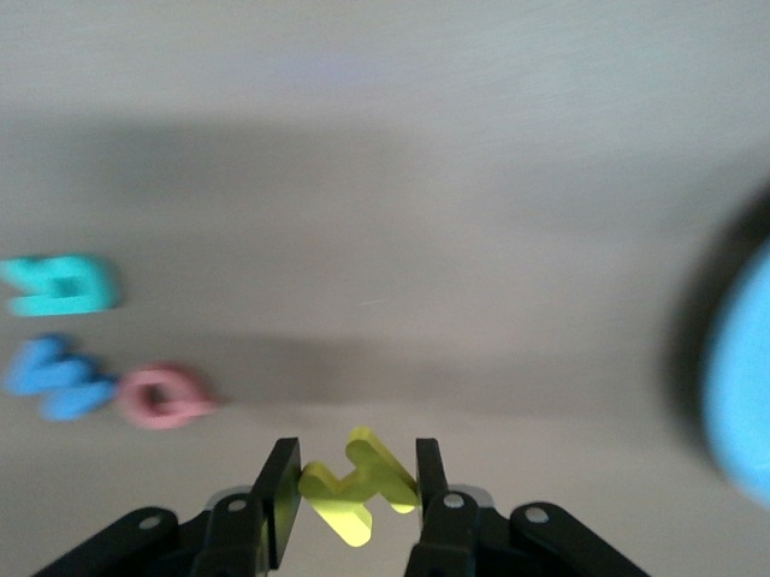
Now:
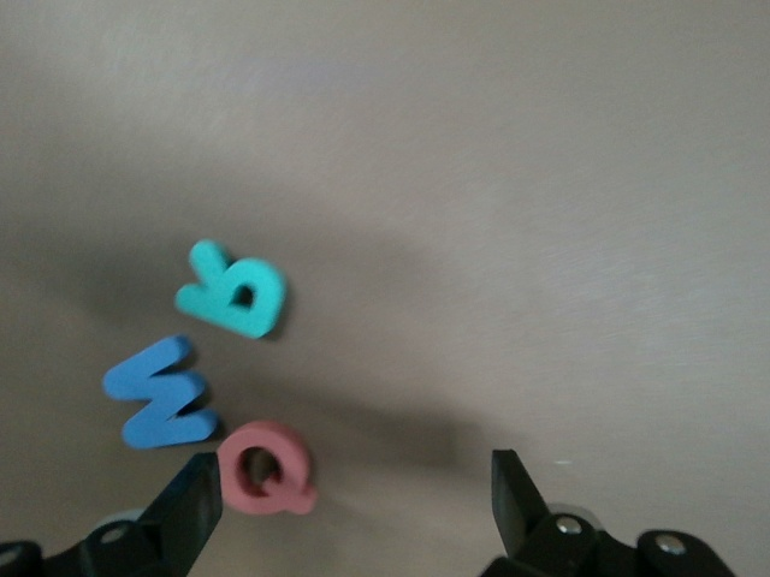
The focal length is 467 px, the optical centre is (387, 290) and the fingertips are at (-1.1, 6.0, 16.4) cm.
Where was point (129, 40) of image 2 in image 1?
out of view
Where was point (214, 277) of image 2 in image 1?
[29, 283]
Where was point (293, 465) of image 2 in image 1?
[182, 385]
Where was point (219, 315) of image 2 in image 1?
[55, 306]
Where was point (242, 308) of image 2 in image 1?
[70, 295]
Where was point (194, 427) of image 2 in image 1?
[92, 391]
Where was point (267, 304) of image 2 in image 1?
[89, 285]
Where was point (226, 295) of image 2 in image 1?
[49, 291]
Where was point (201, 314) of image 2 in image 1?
[39, 311]
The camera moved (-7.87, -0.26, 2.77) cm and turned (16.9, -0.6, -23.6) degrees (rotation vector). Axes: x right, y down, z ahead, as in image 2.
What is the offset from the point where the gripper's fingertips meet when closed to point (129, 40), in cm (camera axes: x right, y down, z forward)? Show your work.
Same point in image 1: out of view, so can't triangulate
Depth ~ 16.3 cm
Right of the camera ~ -9.1 cm
Down from the camera ~ -8.9 cm
Offset = (right, down, depth) - fingertips = (-9.1, -8.9, 16.3) - (-1.1, 6.0, 16.4) = (-8.0, -14.9, -0.1) cm
Between the fingers? no
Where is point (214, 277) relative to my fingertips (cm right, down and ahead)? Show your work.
Same point in image 1: (29, 283)
Lens distortion: small
Without the rotation = (29, 283) rotated by (-16.9, 0.6, 23.6) degrees = (44, 276)
Parallax in x = 44 - 214 = -170 px
Pixels from centre = 44 - 387 = -343 px
Depth = (focal length * move right - pixels from centre * move ahead) / parallax = (467 * (-7.87) - (-343) * 2.77) / (-170) = (-3675.29 - (-950.11)) / (-170) = -2725.18 / (-170) = 16.0 cm
Right of the camera = (x - centre x) * depth / focal length = (214 - 387) * 16.0 / 467 = -5.9 cm
Down from the camera = (y - centre y) * depth / focal length = (277 - 290) * 16.0 / 467 = -0.4 cm
Offset = (right, down, depth) - fingertips = (-5.9, -0.4, 16.0) - (-1.1, 6.0, 16.4) = (-4.8, -6.4, -0.4) cm
Between the fingers? no
